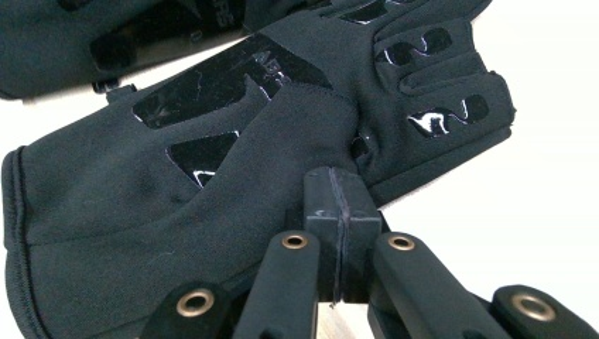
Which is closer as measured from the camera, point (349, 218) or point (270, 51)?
point (349, 218)

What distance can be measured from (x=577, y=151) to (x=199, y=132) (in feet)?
0.50

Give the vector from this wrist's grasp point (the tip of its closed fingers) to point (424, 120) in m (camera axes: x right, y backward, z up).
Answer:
(0.039, -0.005, 0.025)

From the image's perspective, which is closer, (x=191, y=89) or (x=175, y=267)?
(x=175, y=267)

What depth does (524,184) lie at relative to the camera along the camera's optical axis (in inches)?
4.73

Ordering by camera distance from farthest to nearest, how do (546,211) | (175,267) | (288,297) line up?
(546,211) > (175,267) > (288,297)

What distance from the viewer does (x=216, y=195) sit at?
0.347 ft

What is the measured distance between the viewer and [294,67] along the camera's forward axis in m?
0.14

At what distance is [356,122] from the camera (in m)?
0.12

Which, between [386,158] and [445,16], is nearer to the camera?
[386,158]

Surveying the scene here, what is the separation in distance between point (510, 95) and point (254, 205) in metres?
0.11

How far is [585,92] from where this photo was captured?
0.433ft

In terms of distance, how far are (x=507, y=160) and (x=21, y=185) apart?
7.22 inches

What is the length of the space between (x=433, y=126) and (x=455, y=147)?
1.1 cm

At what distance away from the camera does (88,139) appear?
12.4 centimetres

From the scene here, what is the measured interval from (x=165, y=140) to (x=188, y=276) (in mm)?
56

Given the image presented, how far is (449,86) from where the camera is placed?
0.13 metres

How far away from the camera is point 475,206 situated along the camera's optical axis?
0.392 feet

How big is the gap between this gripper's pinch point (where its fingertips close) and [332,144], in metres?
0.02

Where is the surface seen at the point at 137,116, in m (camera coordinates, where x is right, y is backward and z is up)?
(-0.068, -0.130, 0.022)

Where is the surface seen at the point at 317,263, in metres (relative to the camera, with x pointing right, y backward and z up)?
(0.004, -0.063, -0.019)

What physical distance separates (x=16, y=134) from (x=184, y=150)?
0.09 m

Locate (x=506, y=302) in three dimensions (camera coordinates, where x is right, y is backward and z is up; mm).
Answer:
(37, -54, -24)

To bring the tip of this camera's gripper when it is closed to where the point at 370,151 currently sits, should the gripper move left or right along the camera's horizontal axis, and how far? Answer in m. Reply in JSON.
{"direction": "right", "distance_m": 0.018}

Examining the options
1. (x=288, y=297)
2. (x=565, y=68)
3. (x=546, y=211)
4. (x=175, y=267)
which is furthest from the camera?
(x=565, y=68)

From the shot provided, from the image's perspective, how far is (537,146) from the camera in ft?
0.41

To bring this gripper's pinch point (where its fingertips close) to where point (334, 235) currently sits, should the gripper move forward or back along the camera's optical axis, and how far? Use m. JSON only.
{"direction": "back", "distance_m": 0.038}
